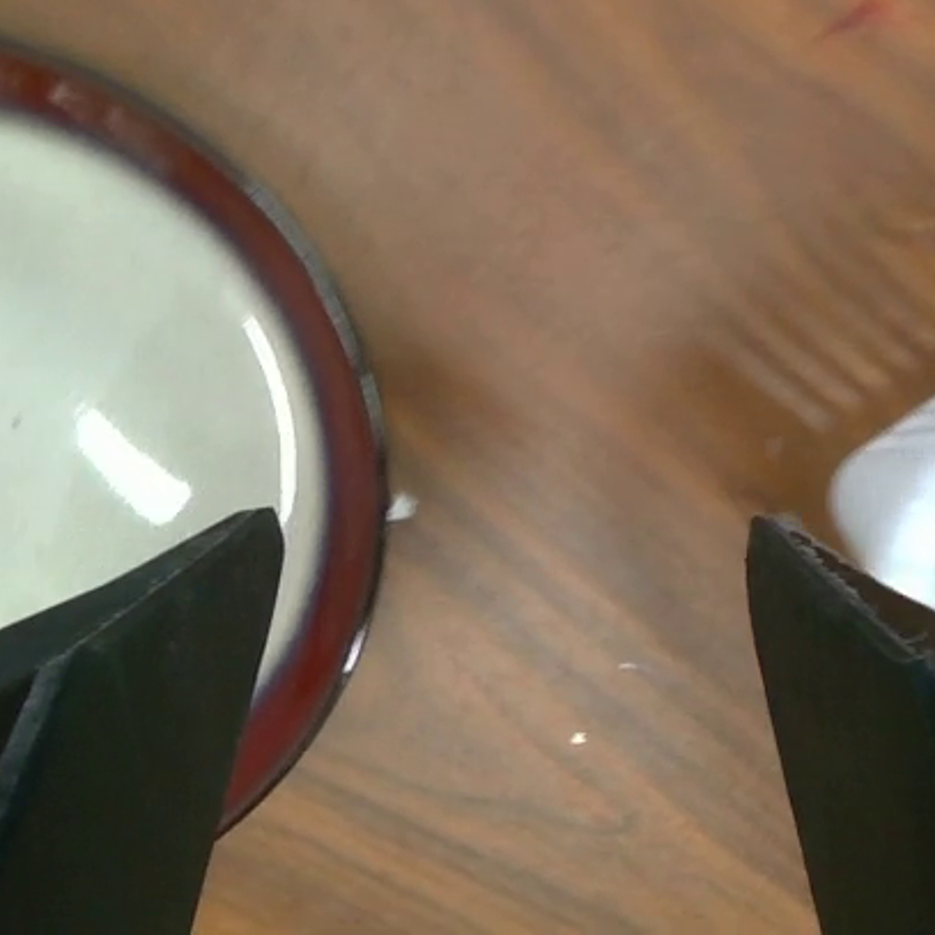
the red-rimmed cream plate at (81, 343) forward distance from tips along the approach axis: 7.2 cm
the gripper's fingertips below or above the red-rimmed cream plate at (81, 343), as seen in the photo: below
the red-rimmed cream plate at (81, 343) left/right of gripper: left
